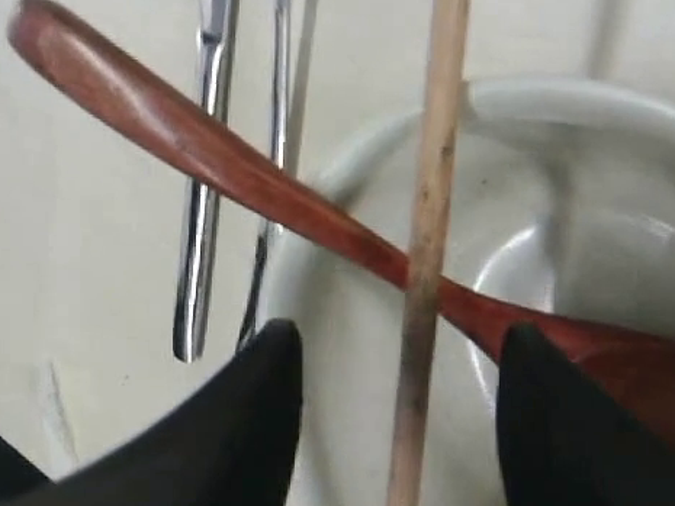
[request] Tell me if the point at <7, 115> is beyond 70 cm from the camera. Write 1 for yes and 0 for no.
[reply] 0
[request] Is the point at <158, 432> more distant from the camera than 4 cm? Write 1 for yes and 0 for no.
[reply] 1
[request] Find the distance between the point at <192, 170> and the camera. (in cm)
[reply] 14.3 cm
